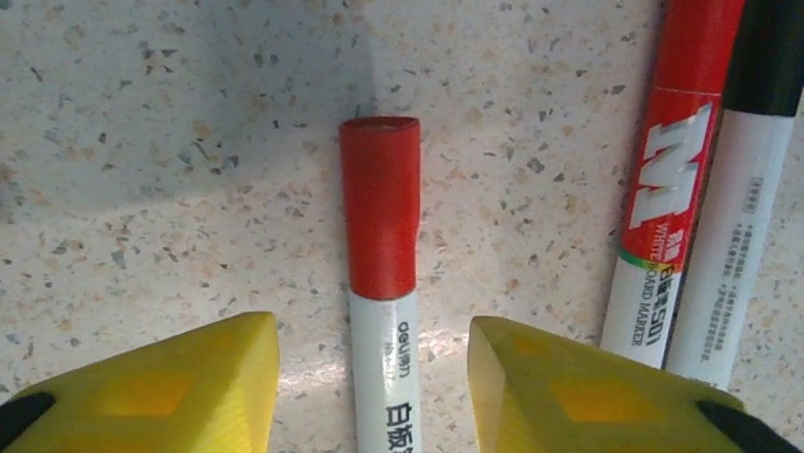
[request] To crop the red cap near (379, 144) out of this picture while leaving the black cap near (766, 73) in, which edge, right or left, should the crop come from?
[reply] Left.
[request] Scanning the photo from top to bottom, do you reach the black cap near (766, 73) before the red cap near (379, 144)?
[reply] Yes.
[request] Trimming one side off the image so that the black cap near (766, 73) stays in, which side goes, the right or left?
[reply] Left.
